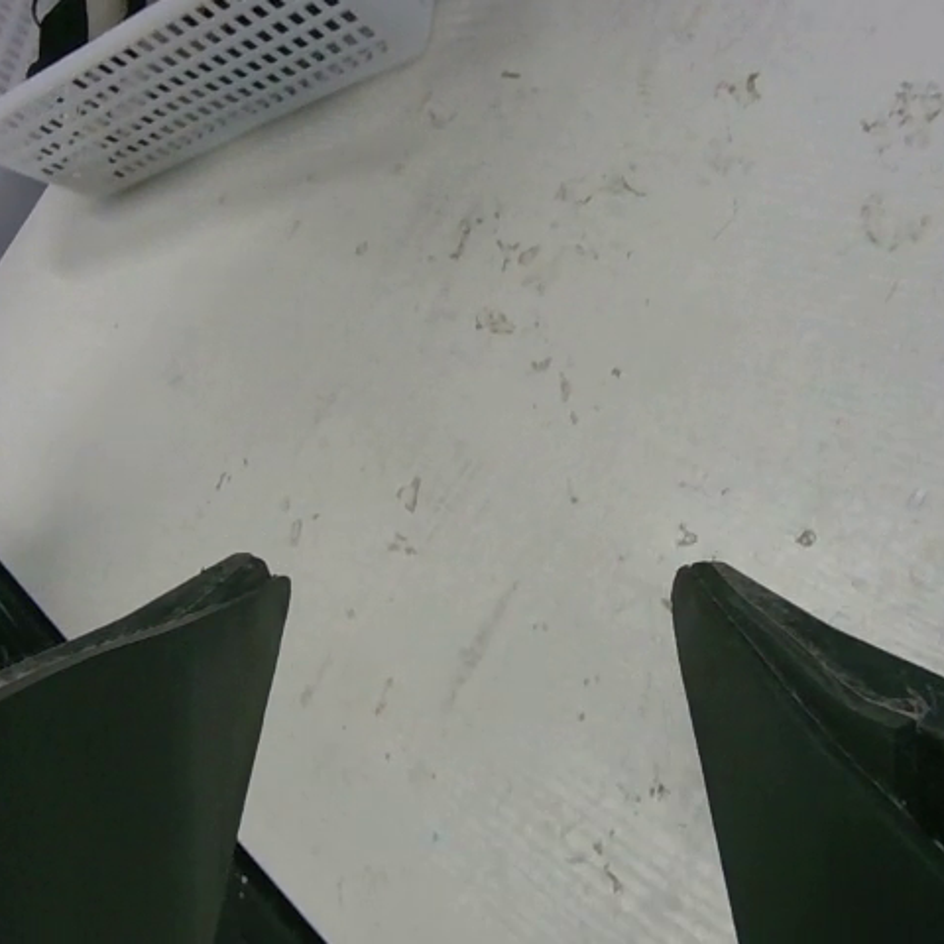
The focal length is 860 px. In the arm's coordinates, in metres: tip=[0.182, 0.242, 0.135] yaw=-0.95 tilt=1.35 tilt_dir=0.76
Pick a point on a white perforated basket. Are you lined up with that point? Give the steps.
White perforated basket: pixel (205, 67)
Spot straight below the gripper: (710, 699)
Error right in the image ≈ -0.210 m
Error up in the image ≈ 0.329 m
Image right, in the arm's axes = (cos(yaw), sin(yaw)) = (cos(-0.95), sin(-0.95)) = (0.582, -0.813)
Image up, in the arm's axes = (-sin(yaw), cos(yaw)) = (0.813, 0.582)
Move = error right × image right + error up × image up = -0.210 × (0.582, -0.813) + 0.329 × (0.813, 0.582) = (0.145, 0.362) m
Target = tip + move = (0.182, 0.242) + (0.145, 0.362) = (0.327, 0.604) m
Length of the move = √(0.145² + 0.362²) = 0.390 m
Lined up (within 0.02 m)? 0.390 ≥ 0.02, so no
